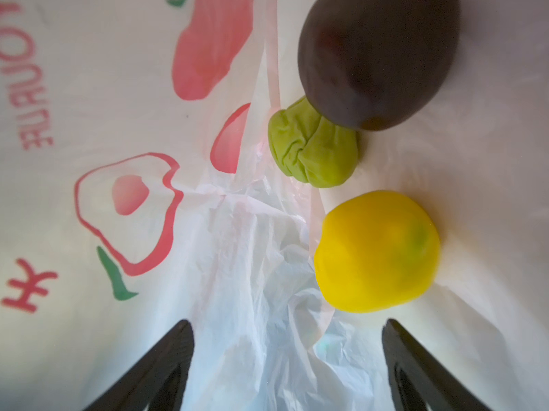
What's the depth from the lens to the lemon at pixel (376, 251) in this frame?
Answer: 110 millimeters.
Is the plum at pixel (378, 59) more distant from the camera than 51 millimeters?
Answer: Yep.
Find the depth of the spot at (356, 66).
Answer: 81 millimeters.
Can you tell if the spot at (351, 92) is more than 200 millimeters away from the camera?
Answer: Nope.
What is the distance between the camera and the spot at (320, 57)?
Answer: 88 millimeters.
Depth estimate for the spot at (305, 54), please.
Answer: 96 millimeters.
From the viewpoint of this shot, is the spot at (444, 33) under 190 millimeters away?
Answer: Yep.
